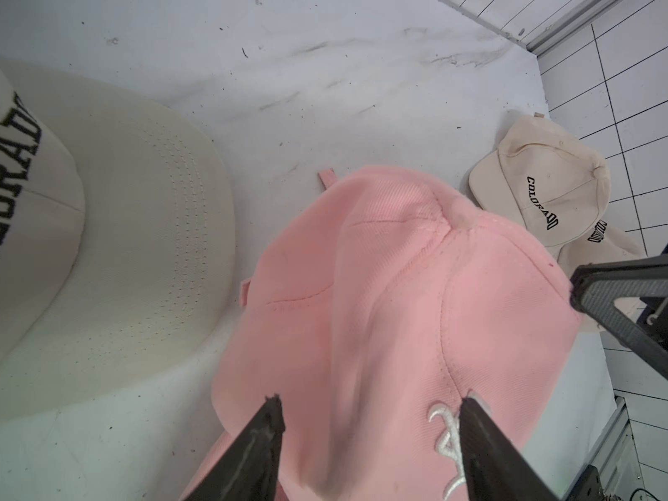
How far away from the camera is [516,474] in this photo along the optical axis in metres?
0.054

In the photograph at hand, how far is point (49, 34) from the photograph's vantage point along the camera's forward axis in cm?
18.6

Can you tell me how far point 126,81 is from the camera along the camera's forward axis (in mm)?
200

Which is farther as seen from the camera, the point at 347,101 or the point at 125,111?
the point at 347,101

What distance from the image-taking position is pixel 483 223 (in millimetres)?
112

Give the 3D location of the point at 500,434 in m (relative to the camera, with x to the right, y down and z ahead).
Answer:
(0.041, 0.043, 0.065)

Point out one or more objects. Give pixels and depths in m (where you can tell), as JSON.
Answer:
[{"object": "lone cream cap", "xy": [106, 216], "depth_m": 0.172}, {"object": "top pink cap", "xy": [388, 303]}]

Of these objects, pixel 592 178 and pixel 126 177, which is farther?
pixel 592 178

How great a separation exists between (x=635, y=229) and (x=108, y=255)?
74.5cm

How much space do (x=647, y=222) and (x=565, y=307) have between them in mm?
552

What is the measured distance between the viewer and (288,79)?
0.846ft

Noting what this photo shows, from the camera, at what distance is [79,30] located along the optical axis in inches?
7.61

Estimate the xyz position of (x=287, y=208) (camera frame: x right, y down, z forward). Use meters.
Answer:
(-0.036, -0.032, 0.240)

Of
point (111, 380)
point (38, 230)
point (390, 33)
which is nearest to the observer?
point (38, 230)

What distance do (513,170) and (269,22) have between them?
345 millimetres

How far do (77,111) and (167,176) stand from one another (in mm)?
52

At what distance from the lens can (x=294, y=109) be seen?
10.09 inches

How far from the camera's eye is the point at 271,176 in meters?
0.237
